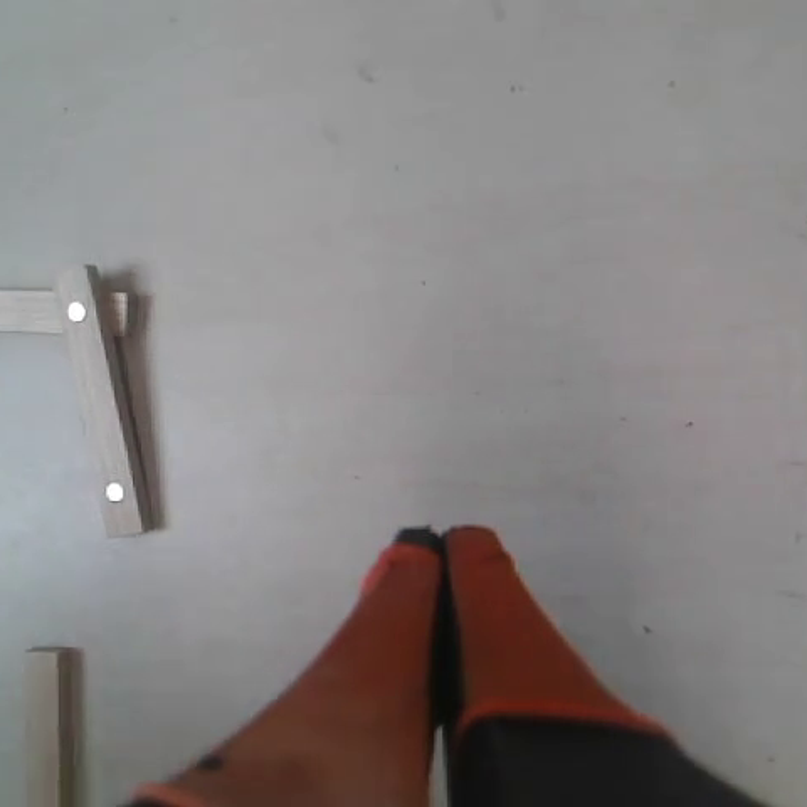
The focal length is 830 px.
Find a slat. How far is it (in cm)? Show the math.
Location: (94, 362)
Edge pixels: (74, 270), (132, 533)
Size in pixels = √((132 − 74)² + (533 − 270)²) = 269 px
Actual size ≈ 10.8 cm
Distance from the camera = focal length × actual size / size in pixels = 830 × 10.8 / 269 = 33.3 cm
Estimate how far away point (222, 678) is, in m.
0.33
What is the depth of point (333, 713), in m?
0.07
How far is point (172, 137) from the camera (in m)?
0.34
